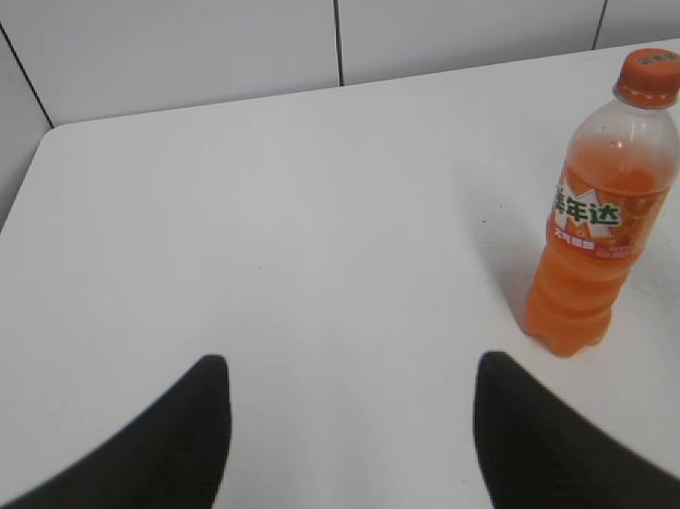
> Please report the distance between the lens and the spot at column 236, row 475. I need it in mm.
Roughly 376 mm.
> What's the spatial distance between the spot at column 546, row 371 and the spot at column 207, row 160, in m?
Roughly 0.436 m in a straight line.
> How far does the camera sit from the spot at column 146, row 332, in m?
Close to 0.467 m.
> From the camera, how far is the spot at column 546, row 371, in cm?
The camera is 41.6 cm from the spot at column 546, row 371.
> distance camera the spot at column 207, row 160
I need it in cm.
63.9 cm or so.
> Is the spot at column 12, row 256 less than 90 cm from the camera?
yes
